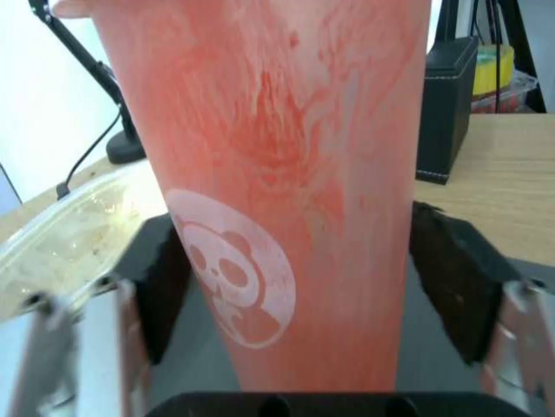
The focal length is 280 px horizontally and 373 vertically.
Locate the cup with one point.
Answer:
(277, 174)

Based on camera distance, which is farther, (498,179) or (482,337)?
(498,179)

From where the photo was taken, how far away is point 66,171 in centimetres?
84.2

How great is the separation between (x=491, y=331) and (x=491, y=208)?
0.737ft

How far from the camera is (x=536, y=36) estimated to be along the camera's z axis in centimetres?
200.8

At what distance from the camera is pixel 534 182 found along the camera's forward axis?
10.88 inches

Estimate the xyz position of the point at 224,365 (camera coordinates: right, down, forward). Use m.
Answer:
(-0.038, 0.083, 0.202)

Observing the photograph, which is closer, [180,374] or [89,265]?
[180,374]

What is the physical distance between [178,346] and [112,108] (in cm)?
80.9

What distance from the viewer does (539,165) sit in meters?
0.293

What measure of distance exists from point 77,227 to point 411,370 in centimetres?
29.9

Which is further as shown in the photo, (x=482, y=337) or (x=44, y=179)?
(x=44, y=179)

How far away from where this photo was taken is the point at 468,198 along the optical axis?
0.278 m

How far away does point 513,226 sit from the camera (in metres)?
0.240

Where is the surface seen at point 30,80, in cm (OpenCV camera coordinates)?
(-65.4, -25.7, 74.5)

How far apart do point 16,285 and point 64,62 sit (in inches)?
29.22

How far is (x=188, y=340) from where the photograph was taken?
223mm

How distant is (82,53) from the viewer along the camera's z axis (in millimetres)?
576
